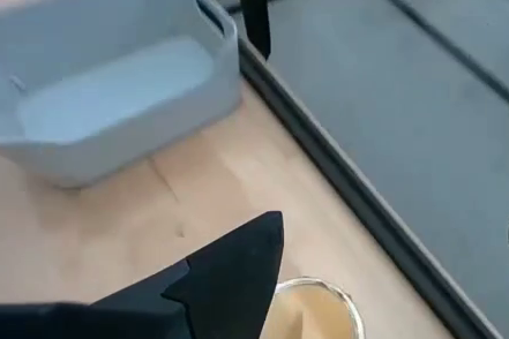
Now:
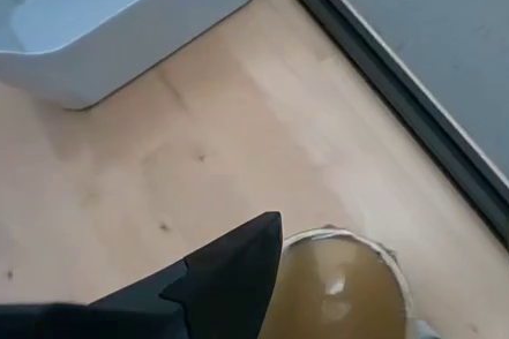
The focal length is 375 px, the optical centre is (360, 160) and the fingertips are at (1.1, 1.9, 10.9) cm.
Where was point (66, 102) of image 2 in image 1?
[61, 181]
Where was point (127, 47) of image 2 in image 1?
[128, 141]
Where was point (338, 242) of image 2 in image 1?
[314, 288]
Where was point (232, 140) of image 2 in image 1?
[210, 221]
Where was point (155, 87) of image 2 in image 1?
[143, 173]
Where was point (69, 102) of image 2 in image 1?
[64, 181]
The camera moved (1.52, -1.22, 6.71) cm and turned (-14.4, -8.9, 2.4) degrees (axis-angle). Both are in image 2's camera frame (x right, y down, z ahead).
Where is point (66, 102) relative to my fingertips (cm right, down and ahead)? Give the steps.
Match in image 1: (61, 181)
Lens distortion: small
With the camera's turn undone = (61, 181) rotated by (14.4, 8.9, -2.4) degrees = (143, 99)
Shift in x = 143 - 66 = 77 px
Pixels from centre = 143 - 360 = -217 px
Depth = (focal length * move right - pixels from centre * move ahead) / shift = (375 * 1.52 - (-217) * 6.71) / 77 = (570 - (-1456.07)) / 77 = 2026.07 / 77 = 26.3 cm
Right of the camera ≈ -20.9 cm
Down from the camera ≈ -4.2 cm
Offset = (right, down, depth) - fingertips = (-20.9, -4.2, 26.3) - (1.1, 1.9, 10.9) = (-22.0, -6.1, 15.4) cm
If I closed now, would that point be between the fingertips? no
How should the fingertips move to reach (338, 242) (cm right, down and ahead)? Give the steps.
Match in image 1: (314, 288)
Lens distortion: small
With the camera's turn undone = (314, 288) rotated by (14.4, 8.9, -2.4) degrees = (377, 189)
Shift in y = 189 - 242 = -53 px
Pixels from centre = 189 - 160 = 29 px
Depth = (focal length * move down - pixels from centre * move ahead) / shift = (375 * (-1.22) - 29 * 6.71) / (-53) = (-457.5 - 194.59) / (-53) = -652.09 / (-53) = 12.3 cm
Right of the camera = (x - centre x) * depth / focal length = (338 - 360) * 12.3 / 375 = -0.7 cm
Down from the camera = (y - centre y) * depth / focal length = (242 - 160) * 12.3 / 375 = 2.7 cm
Offset = (right, down, depth) - fingertips = (-0.7, 2.7, 12.3) - (1.1, 1.9, 10.9) = (-1.8, 0.8, 1.4) cm
If I closed now, would that point be between the fingertips? maybe
